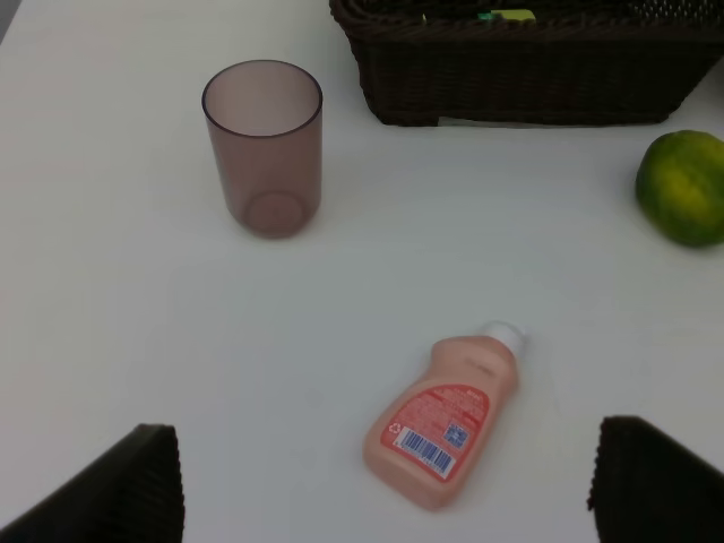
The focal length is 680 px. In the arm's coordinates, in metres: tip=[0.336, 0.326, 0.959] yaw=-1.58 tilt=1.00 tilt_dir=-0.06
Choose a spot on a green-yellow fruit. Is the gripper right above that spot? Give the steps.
Green-yellow fruit: pixel (680, 180)
Where the gripper would land: below the picture
Offset right in the picture ≈ 0.218 m
Offset up in the picture ≈ 0.258 m
Picture right, in the arm's axes = (cos(yaw), sin(yaw)) = (cos(-1.58), sin(-1.58)) = (-0.009, -1.000)
Picture up, in the arm's axes = (-sin(yaw), cos(yaw)) = (1.000, -0.009)
Move = offset right · picture right + offset up · picture up = 0.218 · (-0.009, -1.000) + 0.258 · (1.000, -0.009) = (0.256, -0.220) m
New position = tip + move = (0.336, 0.326) + (0.256, -0.220) = (0.592, 0.106) m
Length of the move = √(0.256² + (-0.220)²) = 0.338 m
Lined up (within 0.02 m)? 0.338 ≥ 0.02, so no
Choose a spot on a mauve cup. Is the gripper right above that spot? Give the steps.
Mauve cup: pixel (263, 104)
Where the gripper would land: below the picture
Offset right in the picture ≈ -0.054 m
Offset up in the picture ≈ 0.293 m
Picture right, in the arm's axes = (cos(yaw), sin(yaw)) = (cos(-1.58), sin(-1.58)) = (-0.009, -1.000)
Picture up, in the arm's axes = (-sin(yaw), cos(yaw)) = (1.000, -0.009)
Move = offset right · picture right + offset up · picture up = -0.054 · (-0.009, -1.000) + 0.293 · (1.000, -0.009) = (0.293, 0.051) m
New position = tip + move = (0.336, 0.326) + (0.293, 0.051) = (0.629, 0.377) m
Length of the move = √(0.293² + 0.051²) = 0.297 m
Lined up (within 0.02 m)? 0.297 ≥ 0.02, so no
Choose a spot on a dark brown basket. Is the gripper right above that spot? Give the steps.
Dark brown basket: pixel (594, 62)
Where the gripper would land: below the picture
Offset right in the picture ≈ 0.169 m
Offset up in the picture ≈ 0.341 m
Picture right, in the arm's axes = (cos(yaw), sin(yaw)) = (cos(-1.58), sin(-1.58)) = (-0.009, -1.000)
Picture up, in the arm's axes = (-sin(yaw), cos(yaw)) = (1.000, -0.009)
Move = offset right · picture right + offset up · picture up = 0.169 · (-0.009, -1.000) + 0.341 · (1.000, -0.009) = (0.339, -0.172) m
New position = tip + move = (0.336, 0.326) + (0.339, -0.172) = (0.675, 0.154) m
Length of the move = √(0.339² + (-0.172)²) = 0.380 m
Lined up (within 0.02 m)? 0.380 ≥ 0.02, so no
